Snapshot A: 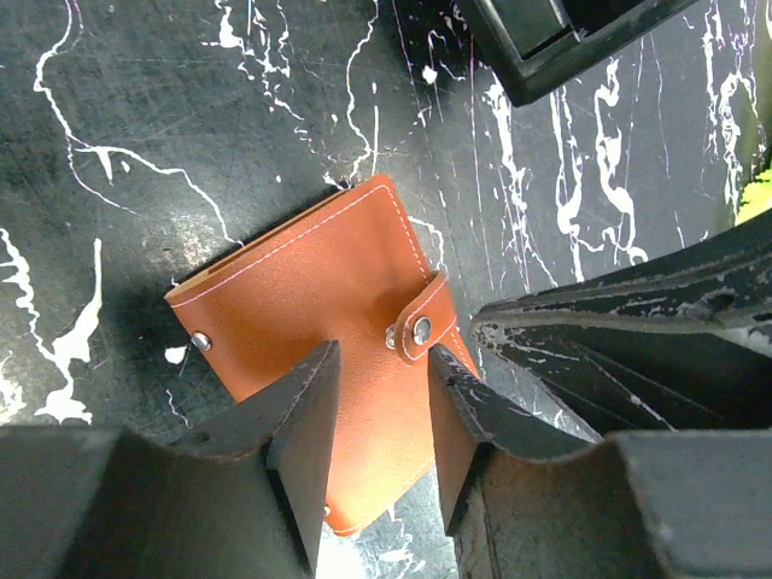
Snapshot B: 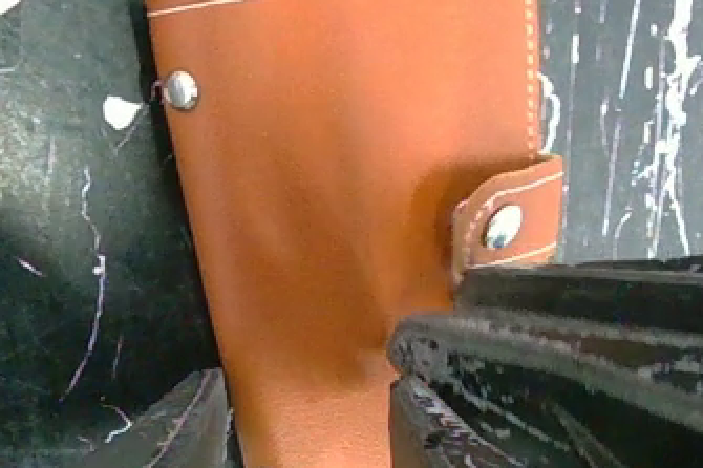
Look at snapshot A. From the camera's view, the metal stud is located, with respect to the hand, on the left.
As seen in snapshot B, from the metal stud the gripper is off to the right.
